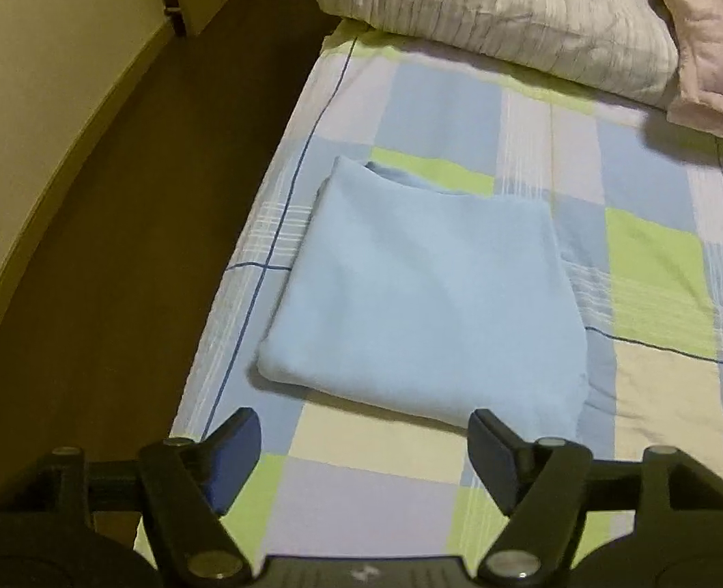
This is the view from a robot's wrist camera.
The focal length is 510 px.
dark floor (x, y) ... (156, 188)
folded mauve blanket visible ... false
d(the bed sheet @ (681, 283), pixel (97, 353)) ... 115 cm
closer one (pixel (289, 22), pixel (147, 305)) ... pixel (147, 305)
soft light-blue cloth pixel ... (422, 296)
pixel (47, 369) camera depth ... 104 cm
